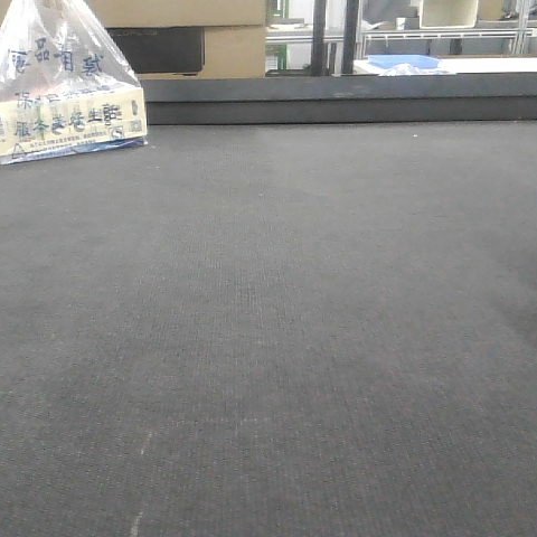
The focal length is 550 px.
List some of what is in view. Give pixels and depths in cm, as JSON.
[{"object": "large cardboard box", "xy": [234, 31], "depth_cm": 97.6}, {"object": "clear plastic bag with box", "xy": [52, 93], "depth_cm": 77.9}]
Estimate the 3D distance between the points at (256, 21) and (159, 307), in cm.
75.1
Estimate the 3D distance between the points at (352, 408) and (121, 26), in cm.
87.5
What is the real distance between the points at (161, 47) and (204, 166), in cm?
36.2
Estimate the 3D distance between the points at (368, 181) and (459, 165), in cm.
14.7
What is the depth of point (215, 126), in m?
0.982
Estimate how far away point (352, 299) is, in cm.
39.6
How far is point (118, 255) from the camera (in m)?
0.471
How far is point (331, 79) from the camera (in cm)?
95.5
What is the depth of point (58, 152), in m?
0.799
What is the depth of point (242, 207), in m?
0.590
